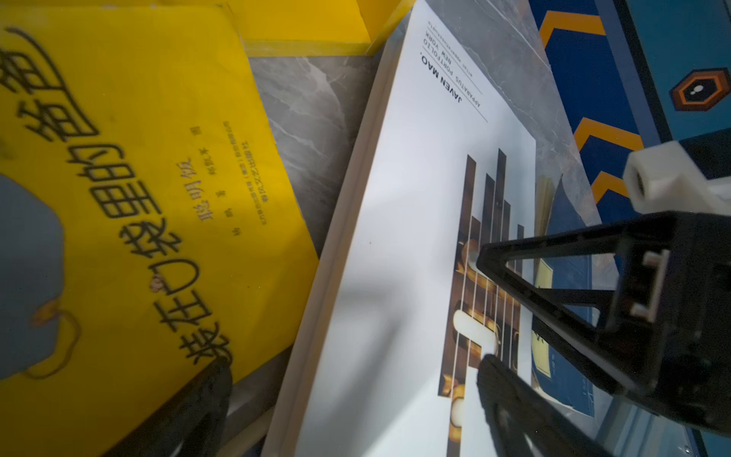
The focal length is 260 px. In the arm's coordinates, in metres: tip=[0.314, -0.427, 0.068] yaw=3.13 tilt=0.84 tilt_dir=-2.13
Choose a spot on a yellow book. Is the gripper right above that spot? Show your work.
Yellow book: at (138, 158)
Where the gripper would land: (342, 366)
Error right in the image ≈ -0.078 m
Error up in the image ≈ 0.075 m
Image right, in the arm's axes = (cos(yaw), sin(yaw)) = (cos(3.13), sin(3.13)) = (-1.000, 0.012)
Image up, in the arm's axes = (-sin(yaw), cos(yaw)) = (-0.012, -1.000)
Move = error right × image right + error up × image up = -0.078 × (-1.000, 0.012) + 0.075 × (-0.012, -1.000) = (0.077, -0.076) m
New position = tip + move = (0.314, -0.427) + (0.077, -0.076) = (0.391, -0.503) m
Length of the move = √(0.077² + (-0.076)²) = 0.108 m
Lined up (within 0.02 m)? 0.108 ≥ 0.02, so no
